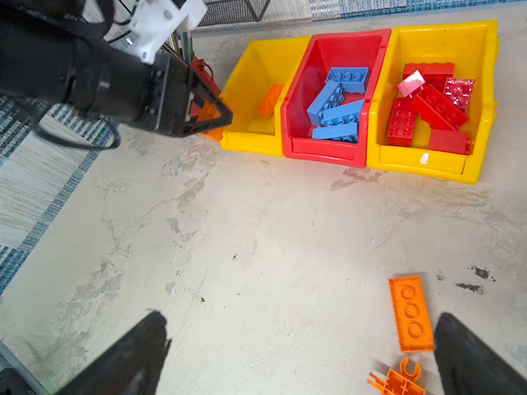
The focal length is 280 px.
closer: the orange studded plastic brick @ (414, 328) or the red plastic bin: The orange studded plastic brick
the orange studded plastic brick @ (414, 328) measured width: 3.1 centimetres
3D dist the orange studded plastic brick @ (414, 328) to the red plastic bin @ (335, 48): 36.2 centimetres
